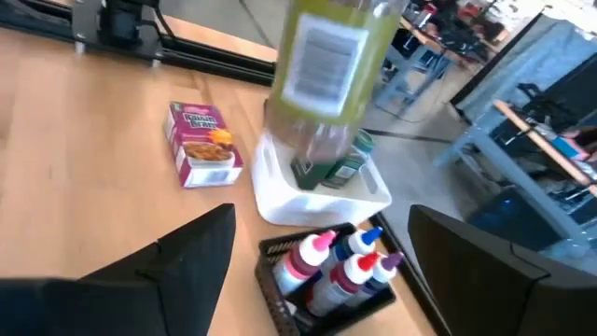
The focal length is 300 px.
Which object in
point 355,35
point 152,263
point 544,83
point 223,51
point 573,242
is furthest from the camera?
point 544,83

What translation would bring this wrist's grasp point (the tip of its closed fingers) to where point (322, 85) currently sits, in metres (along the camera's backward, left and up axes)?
(-0.018, 0.000, 0.052)

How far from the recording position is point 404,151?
300.8 cm

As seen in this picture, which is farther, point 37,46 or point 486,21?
point 486,21

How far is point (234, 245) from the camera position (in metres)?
0.368

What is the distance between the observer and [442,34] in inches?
128.36

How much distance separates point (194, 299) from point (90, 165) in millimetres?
343

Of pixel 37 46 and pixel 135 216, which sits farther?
pixel 37 46

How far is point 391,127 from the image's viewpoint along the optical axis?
10.701 ft

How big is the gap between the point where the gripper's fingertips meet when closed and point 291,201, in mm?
270

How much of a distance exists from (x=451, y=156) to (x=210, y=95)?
3.177m

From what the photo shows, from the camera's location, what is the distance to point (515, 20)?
341.5 centimetres

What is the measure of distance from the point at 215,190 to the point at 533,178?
3027 millimetres

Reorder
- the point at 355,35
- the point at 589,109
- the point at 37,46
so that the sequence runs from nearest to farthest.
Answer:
the point at 355,35, the point at 37,46, the point at 589,109

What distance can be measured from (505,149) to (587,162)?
583 millimetres

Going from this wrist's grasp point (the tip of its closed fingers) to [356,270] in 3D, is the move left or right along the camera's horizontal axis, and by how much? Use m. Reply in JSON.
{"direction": "right", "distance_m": 0.051}

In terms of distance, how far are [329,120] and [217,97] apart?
18.13 inches

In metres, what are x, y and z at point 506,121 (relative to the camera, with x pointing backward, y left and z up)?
(-2.824, -1.974, 0.416)

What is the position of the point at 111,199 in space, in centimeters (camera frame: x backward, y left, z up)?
(-33.0, 20.3, -3.6)

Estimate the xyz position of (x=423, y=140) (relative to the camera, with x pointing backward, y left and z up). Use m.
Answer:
(-3.484, -1.452, 0.296)

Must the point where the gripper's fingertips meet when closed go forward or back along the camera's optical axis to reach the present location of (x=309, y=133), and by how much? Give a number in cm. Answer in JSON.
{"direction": "forward", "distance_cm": 3.0}

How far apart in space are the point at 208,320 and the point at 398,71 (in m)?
3.633

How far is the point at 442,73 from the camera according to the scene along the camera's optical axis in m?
3.643

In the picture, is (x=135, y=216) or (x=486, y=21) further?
(x=486, y=21)

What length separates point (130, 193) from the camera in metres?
0.345

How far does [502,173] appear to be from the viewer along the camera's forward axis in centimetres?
270.9

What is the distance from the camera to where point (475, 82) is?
4580 mm
